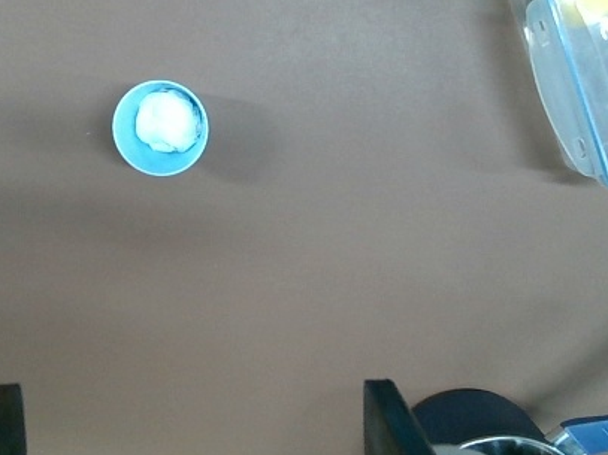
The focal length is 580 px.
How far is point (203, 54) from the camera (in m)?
0.532
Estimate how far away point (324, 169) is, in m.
0.550
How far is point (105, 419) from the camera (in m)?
0.606
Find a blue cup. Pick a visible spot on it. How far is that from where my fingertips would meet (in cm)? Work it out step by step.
Where the fingertips would meet: at (195, 388), depth ≈ 16.4 cm
Blue cup: at (151, 161), depth ≈ 51.4 cm
Forward = object depth − fingertip depth = 51.4 − 16.4 = 35.0 cm
Right of the fingertips ≈ -6.2 cm
Down from the fingertips ≈ -7.4 cm
Distance = √(forward² + right² + down²) = √(35.0² + (-6.2)² + (-7.4)²) = 36.3 cm
